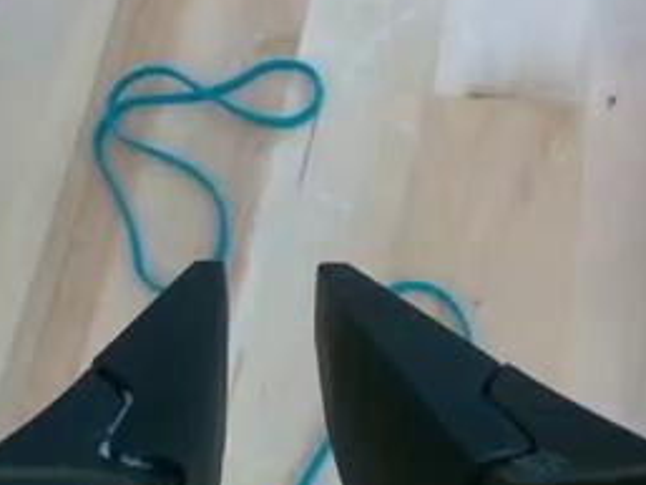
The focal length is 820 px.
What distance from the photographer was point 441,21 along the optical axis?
263mm

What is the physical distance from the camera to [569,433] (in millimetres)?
68

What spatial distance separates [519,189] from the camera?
23.8 centimetres

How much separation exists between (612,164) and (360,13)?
0.093 meters

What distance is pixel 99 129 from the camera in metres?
0.275

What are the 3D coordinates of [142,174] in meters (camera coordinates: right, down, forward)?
(-0.060, -0.022, 0.266)

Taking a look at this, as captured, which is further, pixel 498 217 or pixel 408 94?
pixel 408 94

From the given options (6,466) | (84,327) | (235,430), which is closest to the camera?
(6,466)

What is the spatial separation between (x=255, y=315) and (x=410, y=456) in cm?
16.6

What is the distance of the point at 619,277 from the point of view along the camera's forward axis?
0.223 m

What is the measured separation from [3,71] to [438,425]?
27.4cm

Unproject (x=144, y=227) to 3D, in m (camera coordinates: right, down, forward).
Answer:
(-0.057, -0.005, 0.258)

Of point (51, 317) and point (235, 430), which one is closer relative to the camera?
point (235, 430)

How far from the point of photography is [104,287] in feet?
0.831

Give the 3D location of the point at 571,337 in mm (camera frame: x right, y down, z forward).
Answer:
(62, 23, 220)

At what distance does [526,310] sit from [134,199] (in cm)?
12.3

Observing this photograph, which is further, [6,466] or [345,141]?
[345,141]

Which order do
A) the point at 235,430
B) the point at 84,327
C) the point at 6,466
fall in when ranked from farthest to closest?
the point at 84,327 > the point at 235,430 > the point at 6,466

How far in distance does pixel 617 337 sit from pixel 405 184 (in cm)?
6.9

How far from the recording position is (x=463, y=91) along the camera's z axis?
0.253 m

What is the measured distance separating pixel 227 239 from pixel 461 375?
180mm

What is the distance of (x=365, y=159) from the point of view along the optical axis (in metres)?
0.251

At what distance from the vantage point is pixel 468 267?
0.762ft
